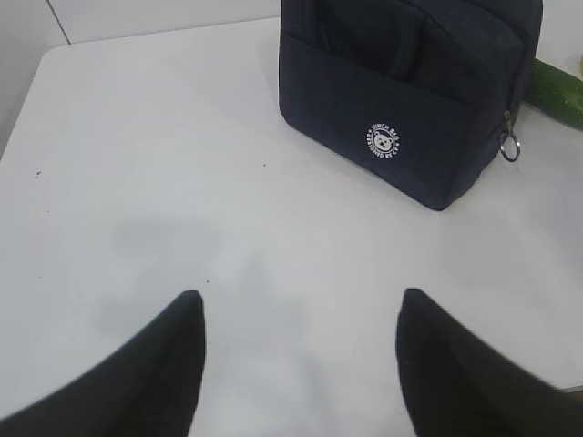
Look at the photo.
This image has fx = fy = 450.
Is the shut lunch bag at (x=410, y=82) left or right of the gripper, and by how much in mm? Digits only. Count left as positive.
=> -91
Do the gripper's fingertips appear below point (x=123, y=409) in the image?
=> no
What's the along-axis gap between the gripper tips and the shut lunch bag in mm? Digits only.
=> 274
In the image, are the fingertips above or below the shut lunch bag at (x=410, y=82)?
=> below
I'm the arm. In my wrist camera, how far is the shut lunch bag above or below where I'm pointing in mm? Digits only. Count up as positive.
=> 34
